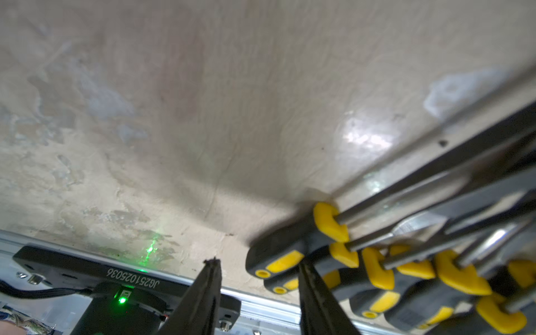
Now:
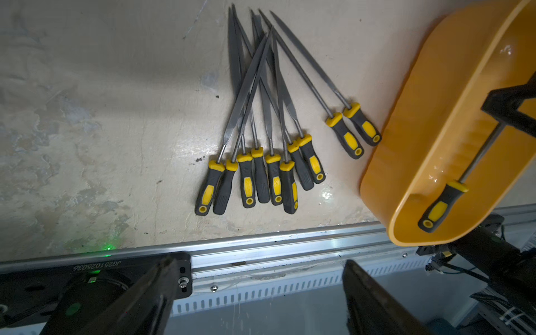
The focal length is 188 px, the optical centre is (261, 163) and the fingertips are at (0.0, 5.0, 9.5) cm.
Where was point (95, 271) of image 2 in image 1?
[128, 286]
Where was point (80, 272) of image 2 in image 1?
[113, 281]
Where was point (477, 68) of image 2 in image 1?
out of view
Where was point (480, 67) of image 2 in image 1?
out of view
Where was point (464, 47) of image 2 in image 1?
out of view
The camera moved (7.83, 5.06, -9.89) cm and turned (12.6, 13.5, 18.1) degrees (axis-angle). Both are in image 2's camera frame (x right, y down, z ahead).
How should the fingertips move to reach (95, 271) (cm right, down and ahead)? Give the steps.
Match in image 1: (128, 286)
Lens distortion: small
Without the rotation = (128, 286) rotated by (-12.6, -13.5, -18.1) degrees = (78, 468)
Shift in y = 468 - 271 = 197 px
Pixels from centre = 468 - 163 = 305 px
Depth = (focal length * move down - pixels from centre * move ahead) / shift = (188 * 5.06 - 305 * (-9.89)) / 197 = (951.28 - (-3016.45)) / 197 = 3967.73 / 197 = 20.1 cm
Right of the camera ≈ -17.8 cm
Down from the camera ≈ 10.9 cm
From the fingertips = (right, down, depth) - fingertips = (-17.8, 10.9, 20.1) - (0.0, 5.0, 9.5) = (-17.8, 5.9, 10.6) cm
Between the fingers? no
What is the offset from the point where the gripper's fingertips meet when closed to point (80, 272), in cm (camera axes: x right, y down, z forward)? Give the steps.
Match in image 1: (113, 281)
Lens distortion: small
Without the rotation = (113, 281) rotated by (-12.6, -13.5, -18.1) degrees = (49, 476)
Shift in y = 476 - 272 = 204 px
Pixels from centre = 476 - 163 = 313 px
Depth = (focal length * move down - pixels from centre * move ahead) / shift = (188 * 5.06 - 313 * (-9.89)) / 204 = (951.28 - (-3095.57)) / 204 = 4046.85 / 204 = 19.8 cm
Right of the camera ≈ -19.1 cm
Down from the camera ≈ 10.8 cm
From the fingertips = (right, down, depth) - fingertips = (-19.1, 10.8, 19.8) - (0.0, 5.0, 9.5) = (-19.1, 5.8, 10.3) cm
Between the fingers? no
